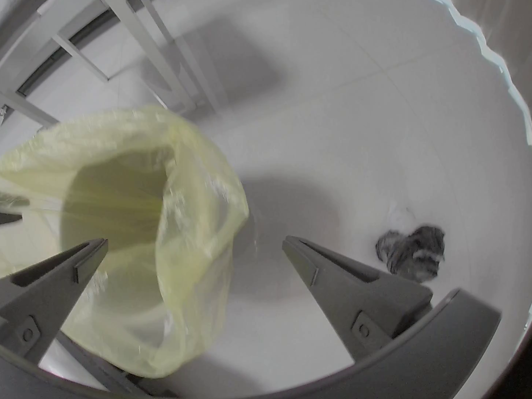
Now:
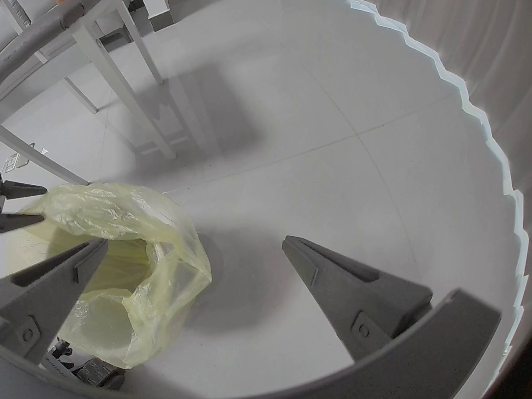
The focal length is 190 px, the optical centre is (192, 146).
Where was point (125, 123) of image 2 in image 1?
[138, 86]
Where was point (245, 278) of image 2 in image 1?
[284, 227]
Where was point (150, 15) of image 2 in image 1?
out of view
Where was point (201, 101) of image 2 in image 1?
[215, 52]
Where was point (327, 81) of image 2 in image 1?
[345, 23]
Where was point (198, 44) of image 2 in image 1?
[204, 2]
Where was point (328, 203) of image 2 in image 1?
[364, 139]
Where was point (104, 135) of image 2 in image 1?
[117, 100]
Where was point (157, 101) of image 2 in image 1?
[169, 60]
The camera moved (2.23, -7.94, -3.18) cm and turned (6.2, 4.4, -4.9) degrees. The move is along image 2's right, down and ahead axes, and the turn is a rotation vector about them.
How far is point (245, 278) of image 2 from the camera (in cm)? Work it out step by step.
Same point in image 1: (284, 227)
Lens distortion: too large to triangulate
Estimated depth ≈ 34.9 cm
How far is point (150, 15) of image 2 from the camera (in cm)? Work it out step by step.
Same point in image 1: out of view, so can't triangulate
Estimated depth ≈ 100.2 cm
